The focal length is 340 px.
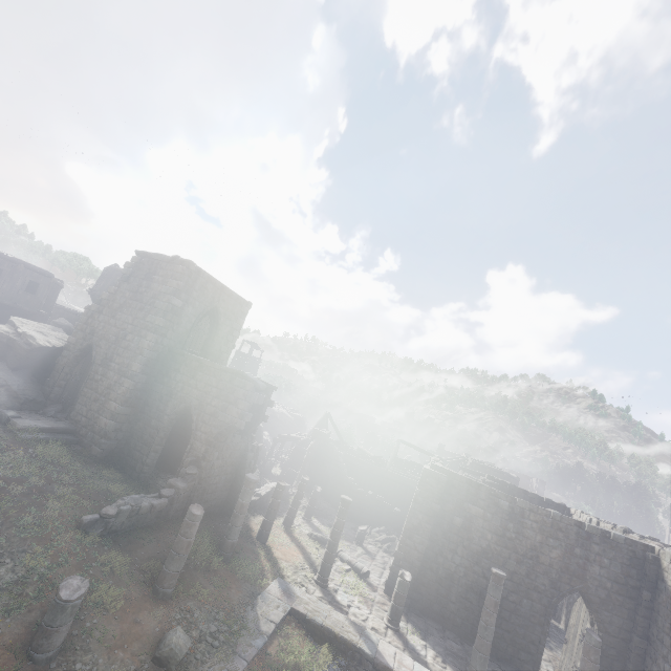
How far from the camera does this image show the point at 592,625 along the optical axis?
48.8 ft

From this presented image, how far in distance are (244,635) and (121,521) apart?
5.54 m

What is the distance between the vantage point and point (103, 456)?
15.8 meters

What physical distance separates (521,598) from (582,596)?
8.58 ft

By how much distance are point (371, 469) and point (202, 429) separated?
74.8 ft

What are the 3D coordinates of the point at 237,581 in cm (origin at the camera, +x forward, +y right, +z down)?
(1305, -381, 956)

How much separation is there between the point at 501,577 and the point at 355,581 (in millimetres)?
7102

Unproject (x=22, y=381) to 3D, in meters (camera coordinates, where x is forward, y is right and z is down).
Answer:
(17.47, -16.30, 2.37)

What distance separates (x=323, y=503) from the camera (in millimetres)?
26219

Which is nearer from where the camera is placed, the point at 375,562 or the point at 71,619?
the point at 71,619

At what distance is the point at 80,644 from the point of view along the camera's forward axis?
26.5 ft

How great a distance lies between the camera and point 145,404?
17.1 metres

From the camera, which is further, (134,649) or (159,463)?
(159,463)

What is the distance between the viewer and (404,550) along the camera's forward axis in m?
17.2

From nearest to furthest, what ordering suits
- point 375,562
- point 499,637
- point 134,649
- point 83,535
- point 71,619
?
point 71,619 → point 134,649 → point 83,535 → point 499,637 → point 375,562

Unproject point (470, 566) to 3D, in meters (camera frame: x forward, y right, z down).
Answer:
(16.55, 6.64, 11.40)

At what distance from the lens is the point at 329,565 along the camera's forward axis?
51.3 ft

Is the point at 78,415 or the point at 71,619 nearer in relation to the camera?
the point at 71,619

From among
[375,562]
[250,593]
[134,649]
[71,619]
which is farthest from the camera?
[375,562]

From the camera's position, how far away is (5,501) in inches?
404

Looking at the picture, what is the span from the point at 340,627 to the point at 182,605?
5.86 meters

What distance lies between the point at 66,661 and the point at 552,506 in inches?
1092

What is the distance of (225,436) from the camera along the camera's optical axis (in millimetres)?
15250
